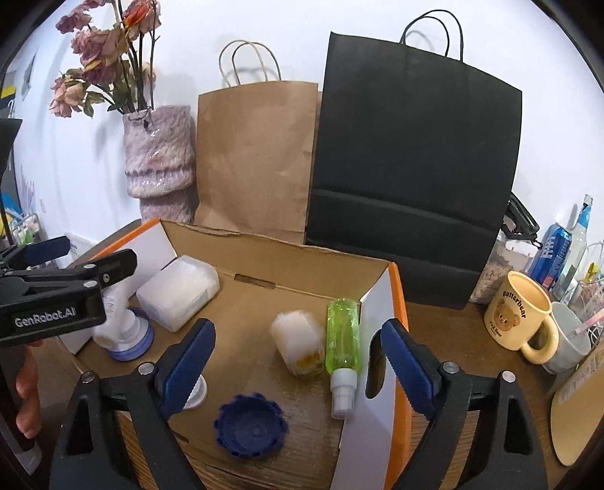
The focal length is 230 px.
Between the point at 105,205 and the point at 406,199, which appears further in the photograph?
the point at 105,205

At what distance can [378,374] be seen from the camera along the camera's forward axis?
152 millimetres

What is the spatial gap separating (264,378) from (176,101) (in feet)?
1.563

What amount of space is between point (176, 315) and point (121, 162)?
19.29 inches

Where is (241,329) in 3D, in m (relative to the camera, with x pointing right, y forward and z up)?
(-0.060, 0.232, -0.078)

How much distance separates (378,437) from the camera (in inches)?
4.02

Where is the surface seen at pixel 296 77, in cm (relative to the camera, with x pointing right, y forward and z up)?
(-0.4, 27.9, 27.3)

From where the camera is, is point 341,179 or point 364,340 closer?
point 364,340

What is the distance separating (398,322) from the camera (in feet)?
0.343

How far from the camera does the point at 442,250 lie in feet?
0.818

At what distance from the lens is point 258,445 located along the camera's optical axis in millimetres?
121

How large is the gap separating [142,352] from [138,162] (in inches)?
10.71

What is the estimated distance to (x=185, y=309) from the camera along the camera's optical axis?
216 mm

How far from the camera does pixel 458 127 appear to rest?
7.07 inches

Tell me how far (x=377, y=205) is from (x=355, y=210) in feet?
0.088

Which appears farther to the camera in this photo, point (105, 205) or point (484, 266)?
point (105, 205)

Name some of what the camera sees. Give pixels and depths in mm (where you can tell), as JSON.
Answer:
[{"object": "green spray bottle", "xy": [342, 339], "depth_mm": 197}, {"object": "yellow bear mug", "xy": [523, 317]}, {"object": "dark blue scalloped cap", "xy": [249, 426], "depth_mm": 134}]

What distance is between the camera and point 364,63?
17.6 cm
